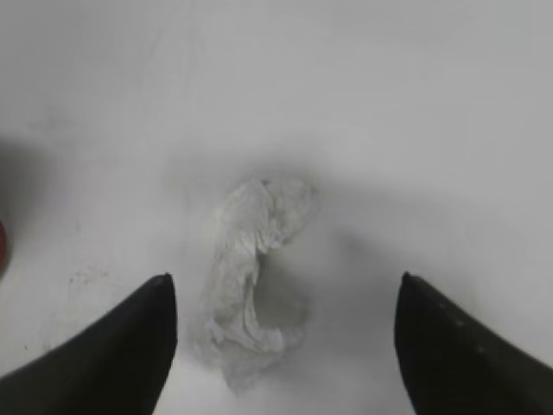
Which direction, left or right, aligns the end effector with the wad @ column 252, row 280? left
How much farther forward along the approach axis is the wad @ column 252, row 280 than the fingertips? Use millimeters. 94 millimeters
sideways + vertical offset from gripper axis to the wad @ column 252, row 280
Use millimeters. left 16 millimeters, down 52 millimeters
